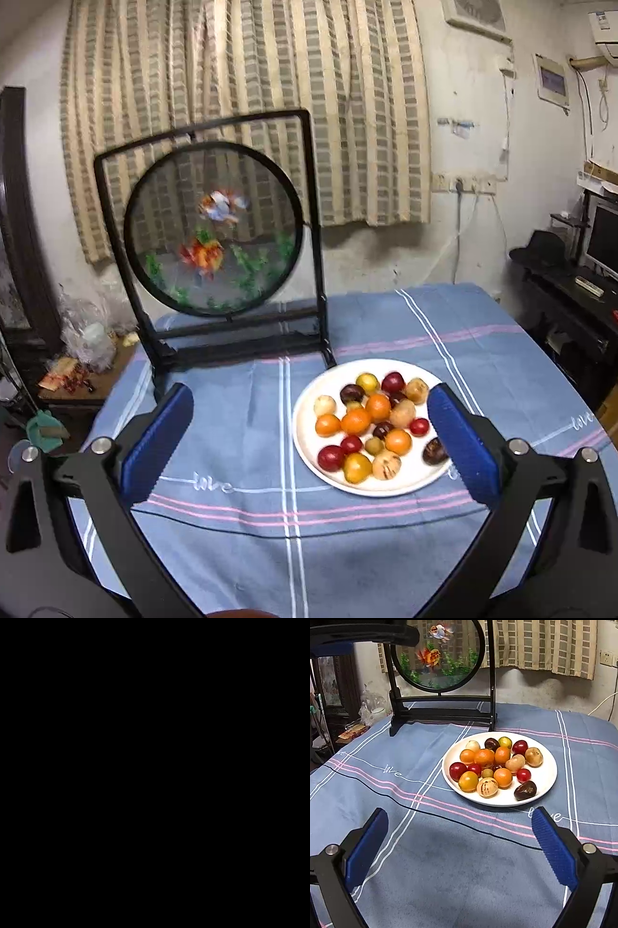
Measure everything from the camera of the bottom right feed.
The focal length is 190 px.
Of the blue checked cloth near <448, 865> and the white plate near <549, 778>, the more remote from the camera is the white plate.
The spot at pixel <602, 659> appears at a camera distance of 74 cm.
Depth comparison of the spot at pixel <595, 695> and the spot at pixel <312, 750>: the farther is the spot at pixel <312, 750>.
